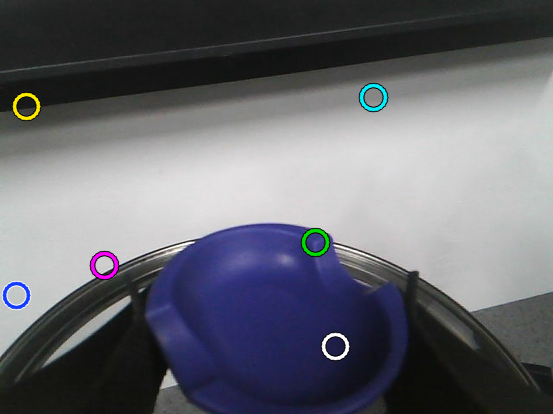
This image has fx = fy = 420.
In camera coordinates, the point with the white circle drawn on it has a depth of 9.2 cm.
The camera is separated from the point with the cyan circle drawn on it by 37.2 cm.
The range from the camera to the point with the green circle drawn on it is 10.8 cm.
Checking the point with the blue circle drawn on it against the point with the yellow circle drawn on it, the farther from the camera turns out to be the point with the blue circle drawn on it.
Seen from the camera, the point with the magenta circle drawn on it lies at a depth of 37.3 cm.
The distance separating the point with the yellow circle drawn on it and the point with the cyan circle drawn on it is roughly 26.2 cm.
